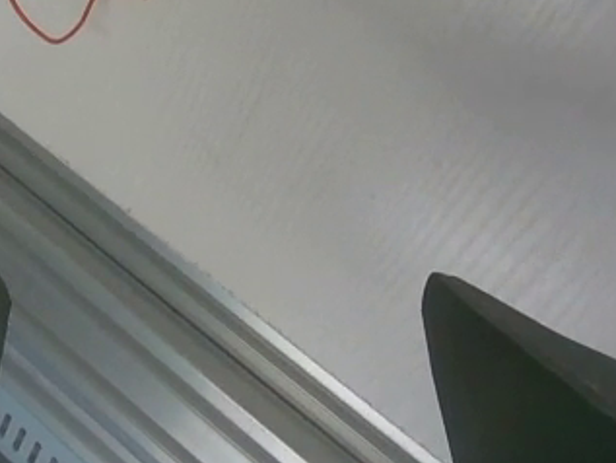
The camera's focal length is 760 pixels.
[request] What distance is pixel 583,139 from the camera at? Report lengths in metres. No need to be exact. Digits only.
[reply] 0.25
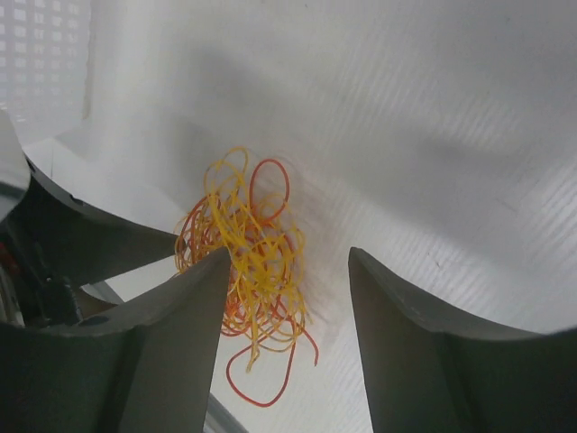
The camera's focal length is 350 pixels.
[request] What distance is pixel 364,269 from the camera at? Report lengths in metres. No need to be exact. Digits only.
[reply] 0.12
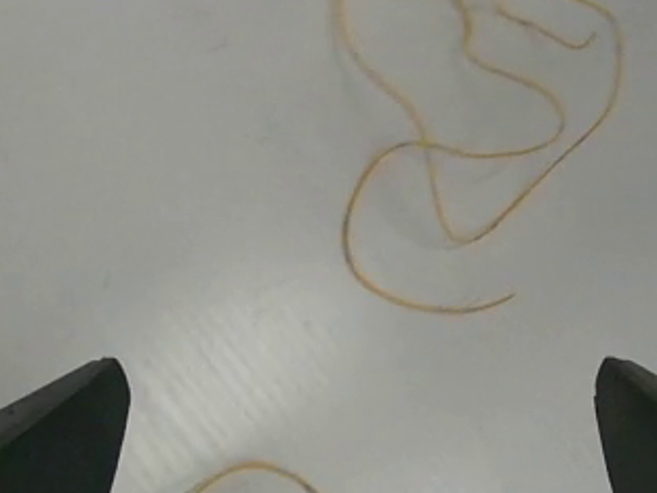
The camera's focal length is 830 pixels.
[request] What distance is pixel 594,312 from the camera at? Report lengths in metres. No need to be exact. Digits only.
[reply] 0.38
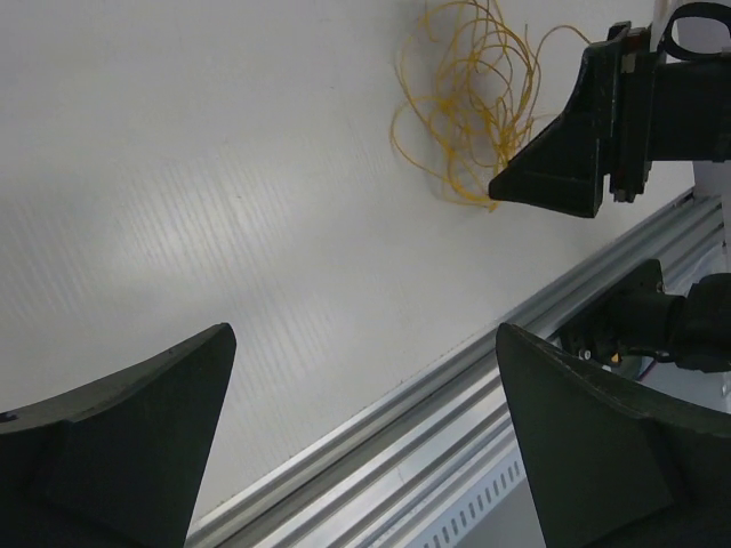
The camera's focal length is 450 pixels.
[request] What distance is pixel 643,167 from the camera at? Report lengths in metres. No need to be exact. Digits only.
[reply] 0.25
